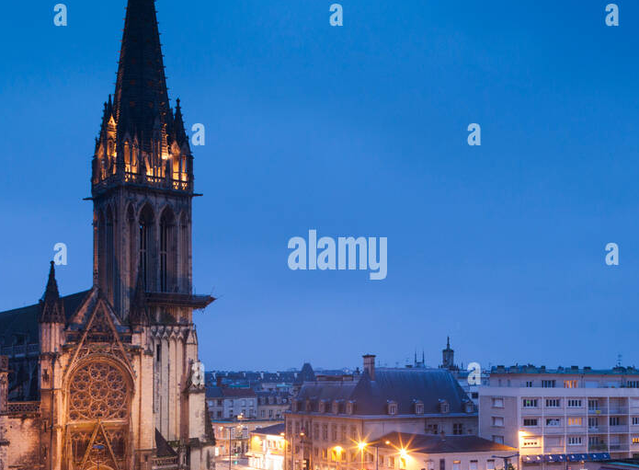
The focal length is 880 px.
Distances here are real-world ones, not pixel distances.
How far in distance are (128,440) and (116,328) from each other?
398 inches

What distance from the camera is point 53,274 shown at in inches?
2952

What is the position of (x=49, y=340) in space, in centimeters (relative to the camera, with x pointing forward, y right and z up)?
(7447, -2287, -898)

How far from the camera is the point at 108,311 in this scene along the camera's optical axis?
79.1 metres

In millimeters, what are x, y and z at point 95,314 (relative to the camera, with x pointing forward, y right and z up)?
(78492, -19983, -7086)

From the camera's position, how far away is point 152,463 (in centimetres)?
7861

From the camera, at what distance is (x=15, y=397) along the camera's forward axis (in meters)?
77.5

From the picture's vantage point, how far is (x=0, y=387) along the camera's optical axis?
236ft

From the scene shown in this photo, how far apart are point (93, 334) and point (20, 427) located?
10.1 meters

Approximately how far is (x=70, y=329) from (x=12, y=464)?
1231 cm

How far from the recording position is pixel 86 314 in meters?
78.8

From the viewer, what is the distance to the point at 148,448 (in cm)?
7908

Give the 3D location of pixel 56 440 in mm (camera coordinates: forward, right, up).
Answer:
(73538, -22160, -17290)

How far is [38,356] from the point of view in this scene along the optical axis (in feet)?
248

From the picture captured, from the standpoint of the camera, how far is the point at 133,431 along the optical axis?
259ft
